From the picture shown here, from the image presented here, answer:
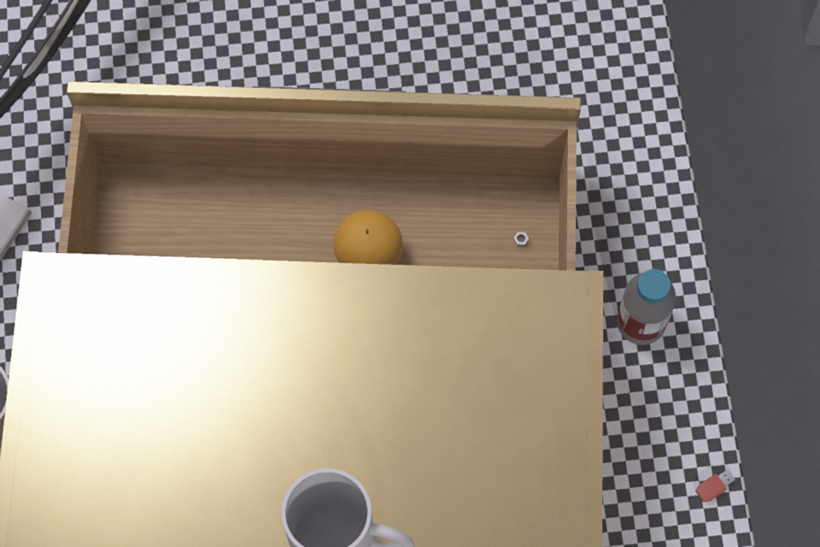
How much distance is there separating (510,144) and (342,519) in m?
0.427

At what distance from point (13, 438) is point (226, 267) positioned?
0.241 metres

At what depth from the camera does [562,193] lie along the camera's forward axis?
6.143 feet

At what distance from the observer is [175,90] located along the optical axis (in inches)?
70.96

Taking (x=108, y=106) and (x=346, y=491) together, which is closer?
(x=346, y=491)

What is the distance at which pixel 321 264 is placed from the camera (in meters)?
1.726

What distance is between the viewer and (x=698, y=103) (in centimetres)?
284.3

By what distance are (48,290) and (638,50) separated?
2.210 feet

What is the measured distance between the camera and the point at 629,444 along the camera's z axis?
185.3 centimetres

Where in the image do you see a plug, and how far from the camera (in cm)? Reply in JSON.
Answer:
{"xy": [714, 486], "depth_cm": 182.9}

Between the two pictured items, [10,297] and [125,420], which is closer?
[125,420]

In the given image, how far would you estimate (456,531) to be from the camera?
1643 mm

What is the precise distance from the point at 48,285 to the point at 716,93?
1.399 metres

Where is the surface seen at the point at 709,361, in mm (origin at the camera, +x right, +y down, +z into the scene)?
(294, 87, 1881)

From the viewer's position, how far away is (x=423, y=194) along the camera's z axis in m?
1.925

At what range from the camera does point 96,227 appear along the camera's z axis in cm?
191.5

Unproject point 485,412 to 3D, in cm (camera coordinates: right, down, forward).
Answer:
(6.6, 12.2, 167.8)

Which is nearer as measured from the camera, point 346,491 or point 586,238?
point 346,491
